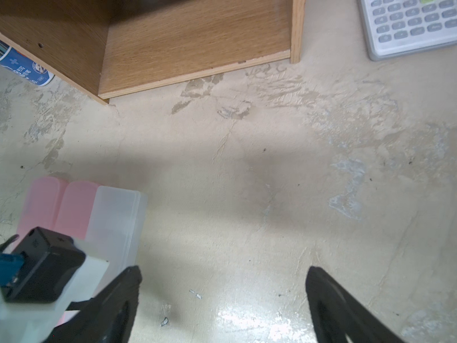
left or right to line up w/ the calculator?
Right.

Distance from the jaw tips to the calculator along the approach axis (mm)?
191mm.

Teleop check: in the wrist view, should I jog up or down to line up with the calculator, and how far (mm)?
Up: 125mm.

